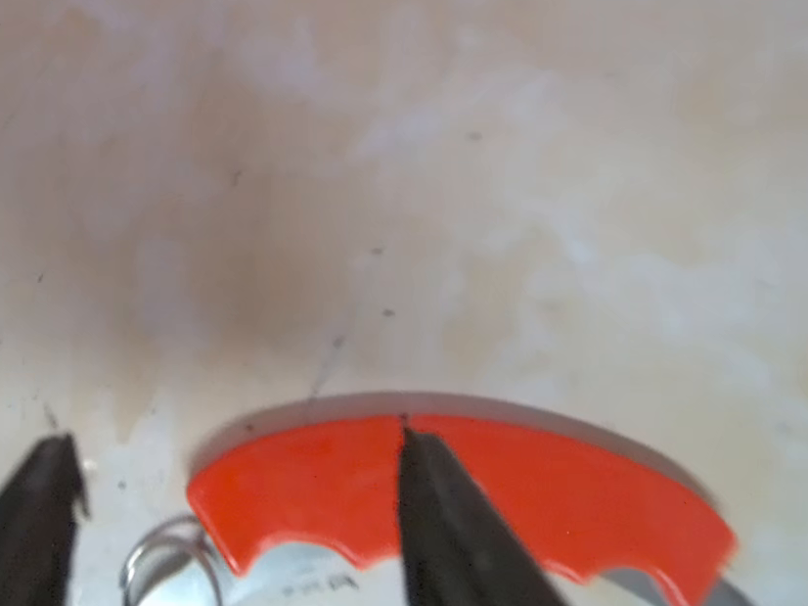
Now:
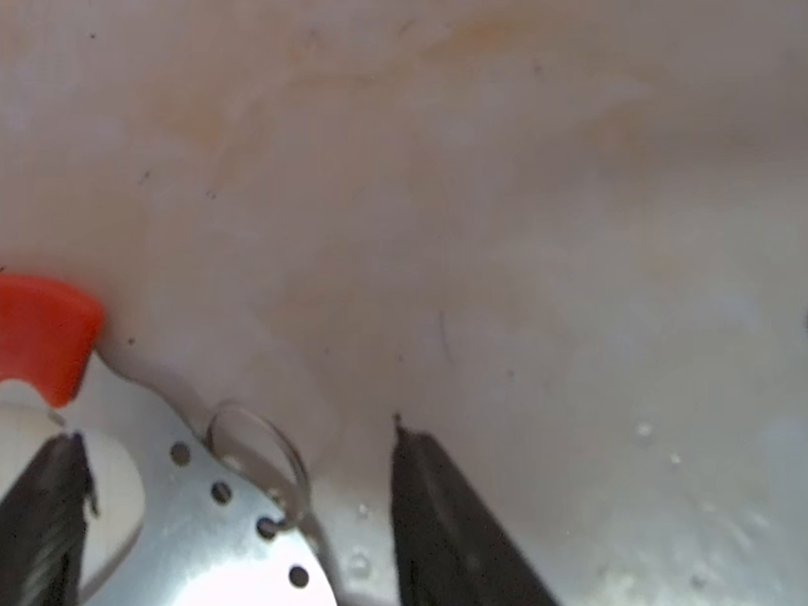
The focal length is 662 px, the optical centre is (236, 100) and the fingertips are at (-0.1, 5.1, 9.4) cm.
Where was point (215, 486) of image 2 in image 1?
out of view
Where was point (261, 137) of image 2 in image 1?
out of view
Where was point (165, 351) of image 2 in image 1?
[758, 587]
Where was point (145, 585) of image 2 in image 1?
out of view
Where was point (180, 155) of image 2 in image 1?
out of view
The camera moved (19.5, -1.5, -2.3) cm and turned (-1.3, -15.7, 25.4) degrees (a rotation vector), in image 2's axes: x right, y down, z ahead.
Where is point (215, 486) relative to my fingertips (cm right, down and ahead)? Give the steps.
Match in image 1: out of view, so can't triangulate
Depth ≈ 12.4 cm
Right of the camera ≈ -0.4 cm
Down from the camera ≈ 6.8 cm
Offset = (right, down, depth) − fingertips = (-0.4, 6.8, 12.4) − (-0.1, 5.1, 9.4) = (-0.3, 1.7, 3.0) cm
Between the fingers? no
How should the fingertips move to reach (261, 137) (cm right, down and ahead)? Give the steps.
Match in image 1: out of view, so can't triangulate
Depth ≈ 12.6 cm
Right of the camera = (x − centre x) × depth / focal length = (261 − 236) × 12.6 / 662 = 0.5 cm
Down from the camera = (y − centre y) × depth / focal length = (137 − 100) × 12.6 / 662 = 0.7 cm
Offset = (right, down, depth) − fingertips = (0.5, 0.7, 12.6) − (-0.1, 5.1, 9.4) = (0.6, -4.4, 3.2) cm
Between the fingers? no
